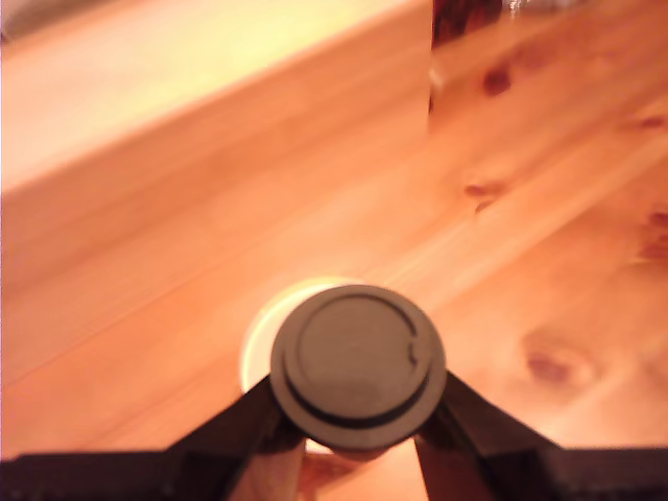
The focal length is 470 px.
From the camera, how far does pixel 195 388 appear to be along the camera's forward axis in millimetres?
304

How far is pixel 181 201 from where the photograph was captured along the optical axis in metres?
0.313

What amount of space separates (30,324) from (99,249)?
0.068 metres

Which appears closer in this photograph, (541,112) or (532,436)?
(532,436)

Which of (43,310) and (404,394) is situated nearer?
(404,394)

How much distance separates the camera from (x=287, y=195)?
0.363m

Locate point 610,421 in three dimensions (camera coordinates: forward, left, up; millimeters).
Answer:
(263, -152, -93)

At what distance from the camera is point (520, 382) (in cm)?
28.1

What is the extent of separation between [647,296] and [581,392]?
83mm

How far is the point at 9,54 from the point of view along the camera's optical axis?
34.8 cm

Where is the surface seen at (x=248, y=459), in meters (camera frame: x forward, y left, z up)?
(0.075, 0.014, -0.033)

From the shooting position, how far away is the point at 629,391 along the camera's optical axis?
271 millimetres

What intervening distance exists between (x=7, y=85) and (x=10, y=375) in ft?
0.648

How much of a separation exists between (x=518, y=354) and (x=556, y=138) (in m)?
0.202

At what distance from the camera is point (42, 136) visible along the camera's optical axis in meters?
0.277

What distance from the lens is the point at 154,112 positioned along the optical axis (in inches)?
11.04

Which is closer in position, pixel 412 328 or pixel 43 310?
pixel 412 328
